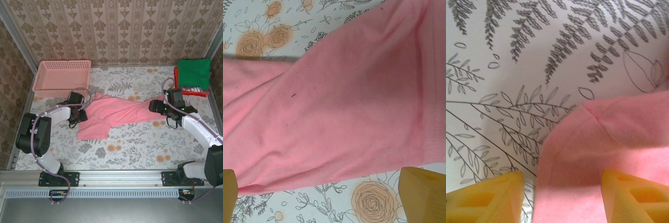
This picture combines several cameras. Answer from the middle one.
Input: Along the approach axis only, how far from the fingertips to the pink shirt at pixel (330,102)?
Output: Approximately 11.2 centimetres.
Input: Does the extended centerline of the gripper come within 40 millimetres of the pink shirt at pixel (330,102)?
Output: Yep.
